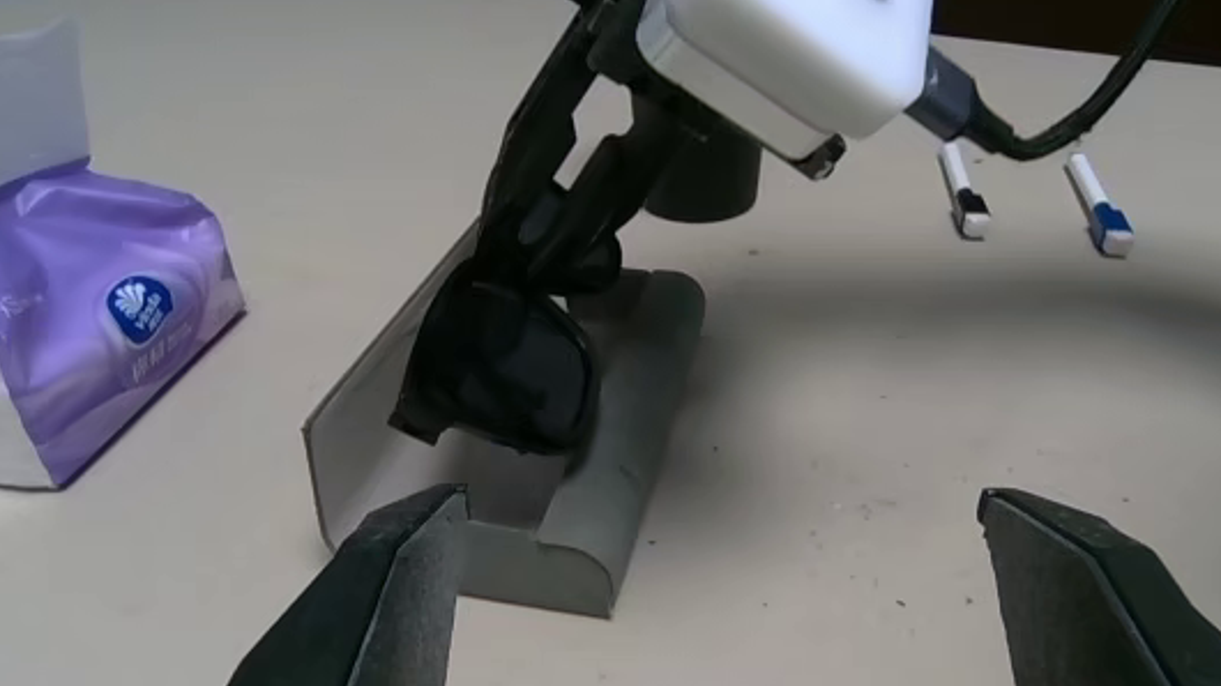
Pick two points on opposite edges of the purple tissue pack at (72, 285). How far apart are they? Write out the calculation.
True size ≈ 15.2 cm
Edge pixels: (72, 24), (72, 477)
Apparent size = 477 - 24 = 453 px
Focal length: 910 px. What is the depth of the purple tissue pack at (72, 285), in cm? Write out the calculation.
Distance from the camera = focal length · true size / apparent size = 910 · 15.2 / 453 = 30.5 cm
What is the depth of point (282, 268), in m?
0.413
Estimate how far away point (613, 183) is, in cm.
23.1
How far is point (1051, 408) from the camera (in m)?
0.307
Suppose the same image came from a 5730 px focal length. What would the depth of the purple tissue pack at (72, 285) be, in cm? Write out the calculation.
Distance from the camera = focal length · true size / apparent size = 5730 · 15.2 / 453 = 192.3 cm
